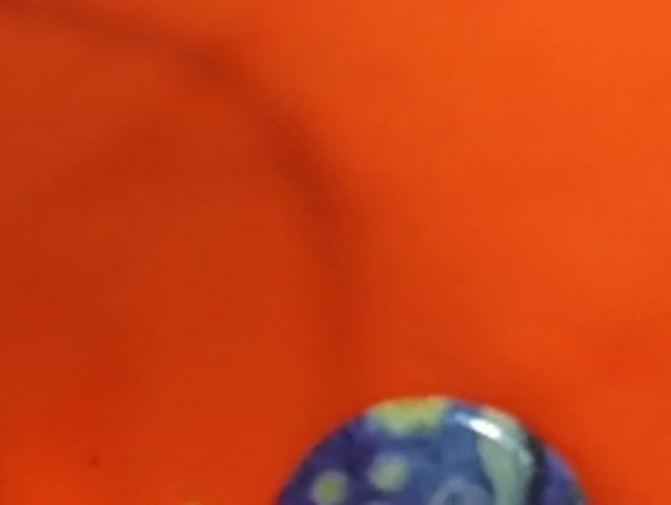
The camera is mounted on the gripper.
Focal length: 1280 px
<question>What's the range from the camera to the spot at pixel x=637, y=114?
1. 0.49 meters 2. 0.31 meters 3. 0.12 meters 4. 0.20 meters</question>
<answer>4.</answer>
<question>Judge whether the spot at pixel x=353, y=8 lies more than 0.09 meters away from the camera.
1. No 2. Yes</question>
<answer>2.</answer>
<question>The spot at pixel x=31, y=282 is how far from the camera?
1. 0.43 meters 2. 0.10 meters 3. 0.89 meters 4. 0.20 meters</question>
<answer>4.</answer>
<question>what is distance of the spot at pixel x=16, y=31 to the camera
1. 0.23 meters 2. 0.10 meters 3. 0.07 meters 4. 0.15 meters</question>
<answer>1.</answer>
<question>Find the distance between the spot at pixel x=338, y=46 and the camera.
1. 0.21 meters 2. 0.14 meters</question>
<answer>1.</answer>
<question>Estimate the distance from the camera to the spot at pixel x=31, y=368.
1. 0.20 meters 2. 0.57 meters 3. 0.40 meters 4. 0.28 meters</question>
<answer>1.</answer>
